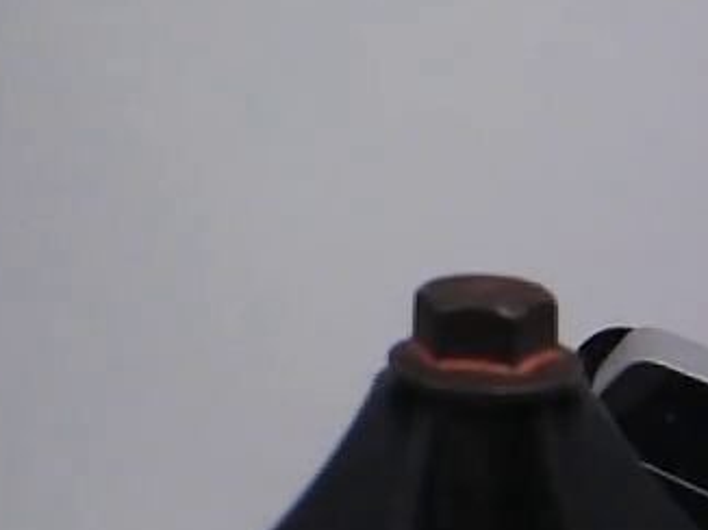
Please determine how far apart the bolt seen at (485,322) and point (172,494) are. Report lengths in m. 0.699 meters.
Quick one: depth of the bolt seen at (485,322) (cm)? 10.9 centimeters.
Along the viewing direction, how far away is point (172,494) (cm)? 77.8 centimeters.
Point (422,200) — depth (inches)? 26.9 inches.
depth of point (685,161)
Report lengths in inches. 24.7 inches.
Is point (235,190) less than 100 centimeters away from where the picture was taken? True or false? True.
